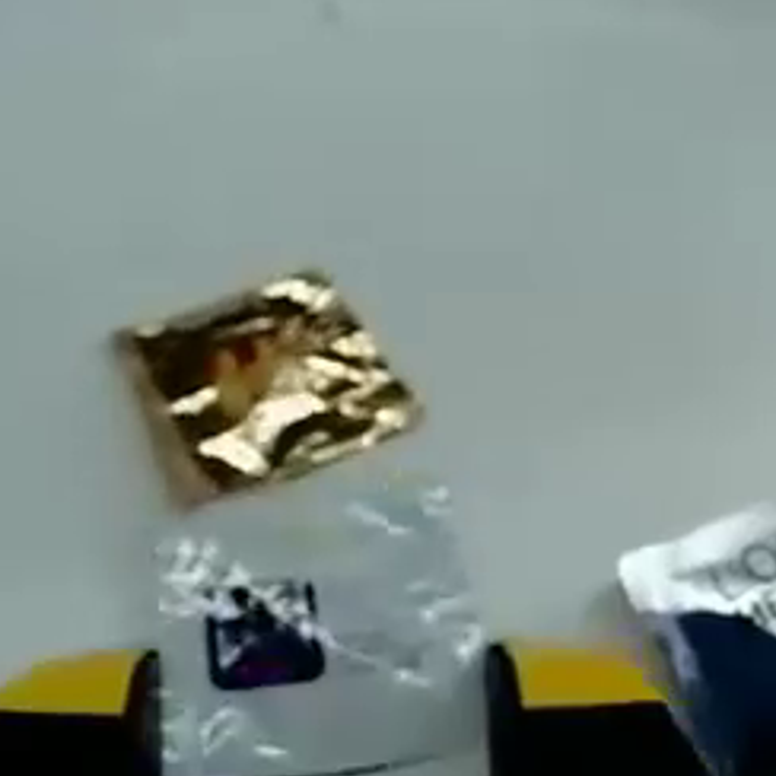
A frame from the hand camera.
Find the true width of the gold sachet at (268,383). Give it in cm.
6.2
